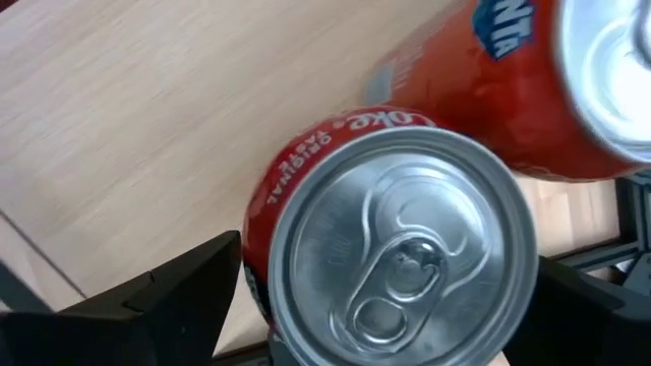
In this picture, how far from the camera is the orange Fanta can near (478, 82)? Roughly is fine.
Depth: 8 cm.
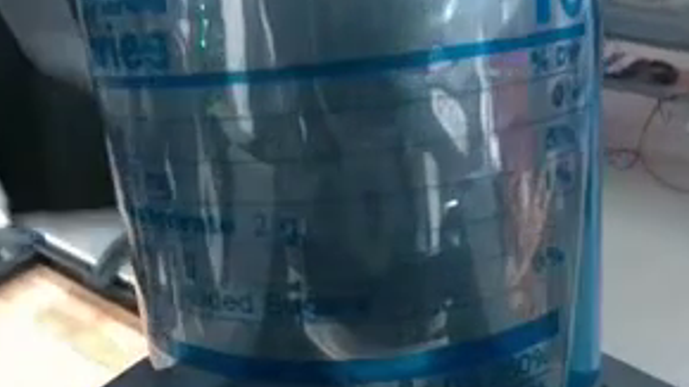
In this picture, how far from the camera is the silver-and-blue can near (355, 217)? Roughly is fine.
Depth: 7 cm.
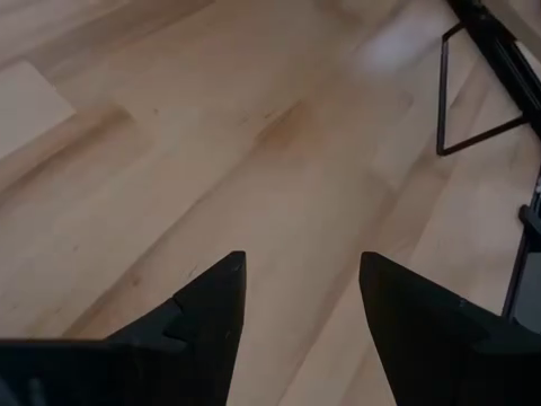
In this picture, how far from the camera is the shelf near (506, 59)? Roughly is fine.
Depth: 56 cm.
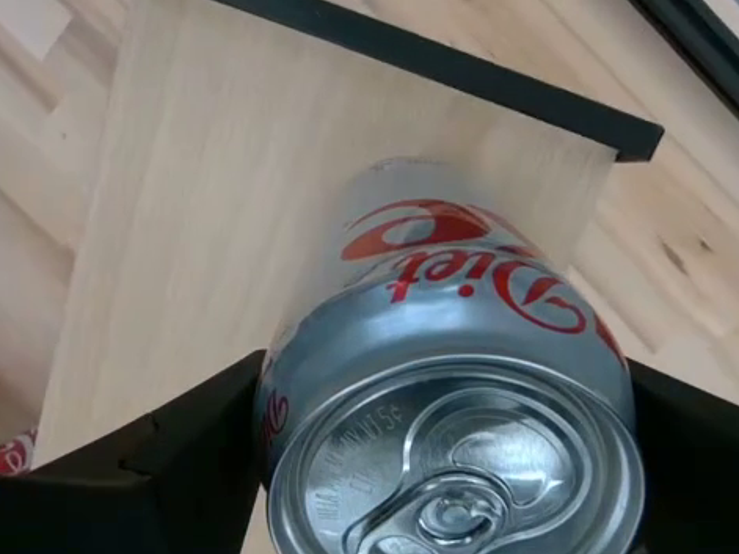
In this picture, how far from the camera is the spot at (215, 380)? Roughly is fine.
Depth: 9 cm.
